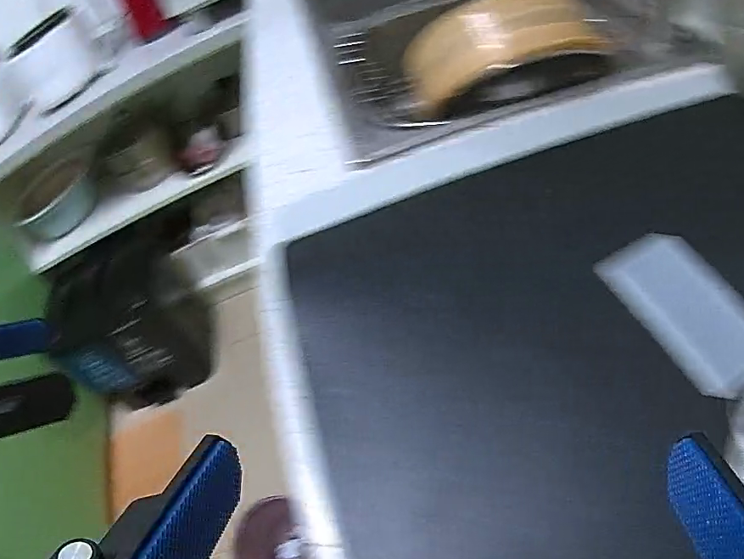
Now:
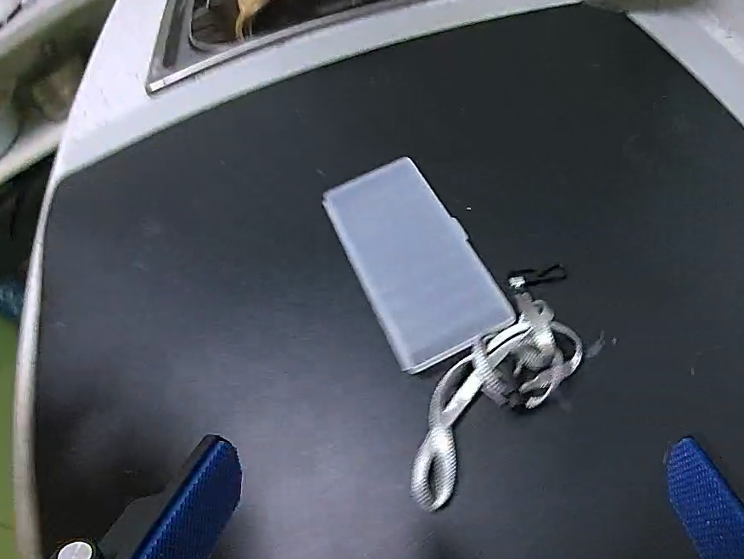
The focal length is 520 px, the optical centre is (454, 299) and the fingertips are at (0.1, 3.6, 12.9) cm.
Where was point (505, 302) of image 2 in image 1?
out of view
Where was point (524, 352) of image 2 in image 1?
out of view
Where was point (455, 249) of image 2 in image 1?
[724, 304]
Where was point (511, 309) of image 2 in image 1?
out of view
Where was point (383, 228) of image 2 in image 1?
[666, 291]
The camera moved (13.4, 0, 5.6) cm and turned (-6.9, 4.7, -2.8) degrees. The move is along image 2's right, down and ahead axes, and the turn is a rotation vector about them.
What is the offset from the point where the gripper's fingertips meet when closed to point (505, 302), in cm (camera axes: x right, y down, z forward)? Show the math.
Same point in image 1: out of view, so can't triangulate
Estimated depth ≈ 21.3 cm
Right of the camera = (x - centre x) · depth / focal length = (505 - 454) · 21.3 / 520 = 2.1 cm
Down from the camera = (y - centre y) · depth / focal length = (302 - 299) · 21.3 / 520 = 0.1 cm
From the fingertips = (right, down, depth) - fingertips = (2.1, 0.1, 21.3) - (0.1, 3.6, 12.9) = (2.0, -3.5, 8.4) cm
Would the fingertips close on that exact spot? no
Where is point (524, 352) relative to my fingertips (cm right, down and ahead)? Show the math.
Same point in image 1: out of view, so can't triangulate
Estimated depth ≈ 19.7 cm
Right of the camera = (x - centre x) · depth / focal length = (524 - 454) · 19.7 / 520 = 2.7 cm
Down from the camera = (y - centre y) · depth / focal length = (352 - 299) · 19.7 / 520 = 2.0 cm
From the fingertips = (right, down, depth) - fingertips = (2.7, 2.0, 19.7) - (0.1, 3.6, 12.9) = (2.6, -1.6, 6.8) cm
Would the fingertips close on that exact spot? no
